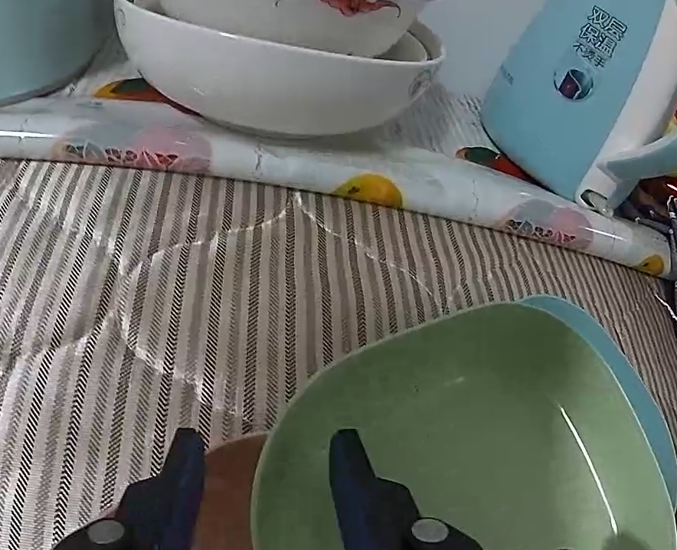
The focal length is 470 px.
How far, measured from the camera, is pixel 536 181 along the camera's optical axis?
1.126 feet

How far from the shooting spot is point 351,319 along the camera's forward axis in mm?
210

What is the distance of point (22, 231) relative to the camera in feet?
0.596

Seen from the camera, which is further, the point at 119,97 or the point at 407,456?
the point at 119,97

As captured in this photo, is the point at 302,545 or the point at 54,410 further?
the point at 54,410

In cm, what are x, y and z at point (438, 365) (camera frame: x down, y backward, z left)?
(2.8, -14.6, -3.2)

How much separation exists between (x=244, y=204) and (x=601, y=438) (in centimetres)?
19.2

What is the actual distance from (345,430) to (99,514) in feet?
0.307

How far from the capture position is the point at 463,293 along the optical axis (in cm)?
24.4

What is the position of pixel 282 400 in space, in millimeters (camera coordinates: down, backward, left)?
(48, -176, 21)

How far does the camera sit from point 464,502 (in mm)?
136

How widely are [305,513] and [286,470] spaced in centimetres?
1.3

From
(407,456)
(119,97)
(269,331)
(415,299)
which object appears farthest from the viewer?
(119,97)

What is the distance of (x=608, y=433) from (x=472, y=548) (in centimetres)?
10.8

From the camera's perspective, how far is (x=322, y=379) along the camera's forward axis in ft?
0.389

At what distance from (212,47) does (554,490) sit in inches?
8.67

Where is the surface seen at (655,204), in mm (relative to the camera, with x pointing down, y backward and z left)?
(-72, -358, -293)

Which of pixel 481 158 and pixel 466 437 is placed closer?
pixel 466 437

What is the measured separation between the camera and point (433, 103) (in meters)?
0.374

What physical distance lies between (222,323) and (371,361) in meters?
0.082

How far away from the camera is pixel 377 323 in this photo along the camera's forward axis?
0.214m

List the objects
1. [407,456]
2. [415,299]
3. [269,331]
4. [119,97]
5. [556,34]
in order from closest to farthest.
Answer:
[407,456]
[269,331]
[415,299]
[119,97]
[556,34]

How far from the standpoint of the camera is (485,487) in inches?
5.49
